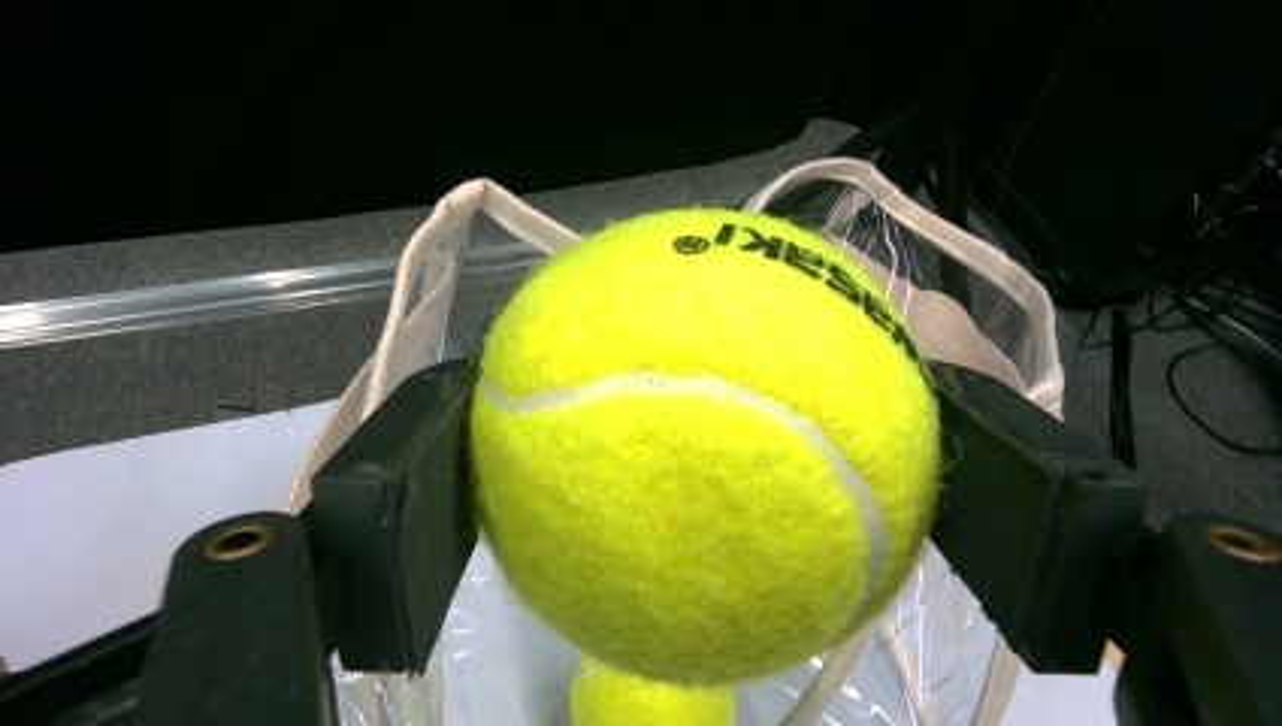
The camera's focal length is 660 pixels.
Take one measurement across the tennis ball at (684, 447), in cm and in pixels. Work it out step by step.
Real span ≈ 5.9 cm
Edge pixels: (472, 461), (937, 432)
Span in the image = √((937 - 472)² + (461 - 432)²) = 466 px
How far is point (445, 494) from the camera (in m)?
0.079
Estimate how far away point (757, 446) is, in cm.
7.0
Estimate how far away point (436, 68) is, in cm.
102.3
